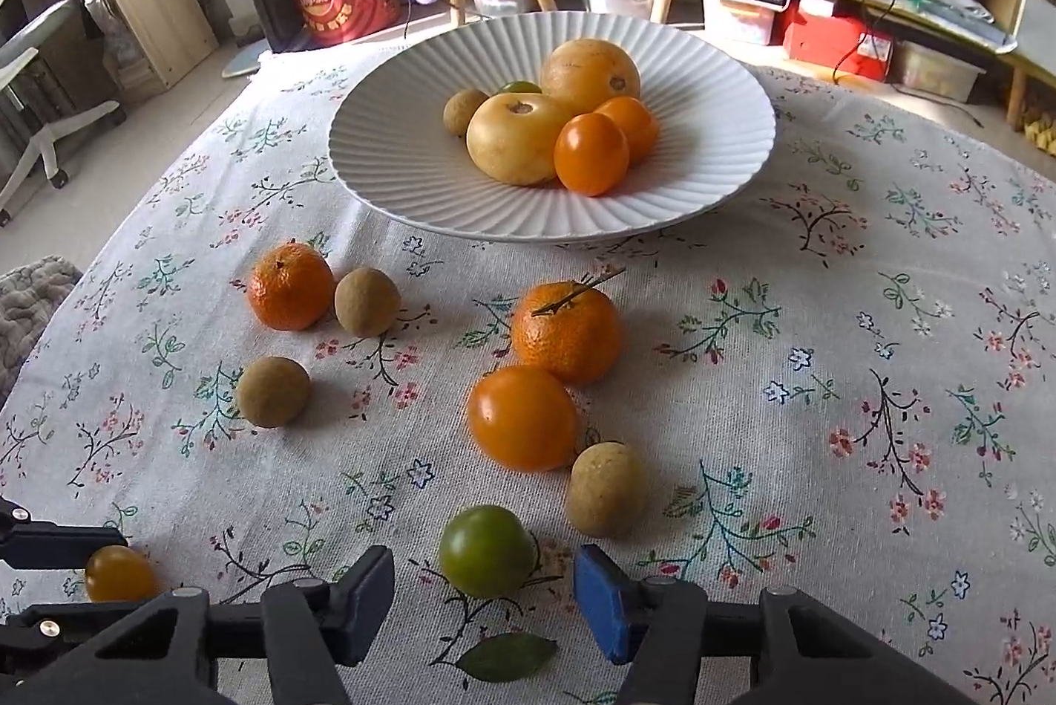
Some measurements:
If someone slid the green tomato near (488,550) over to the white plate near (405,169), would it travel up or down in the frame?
Up.

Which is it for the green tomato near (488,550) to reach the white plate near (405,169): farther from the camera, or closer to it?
Farther.

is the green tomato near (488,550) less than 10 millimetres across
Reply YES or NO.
NO.

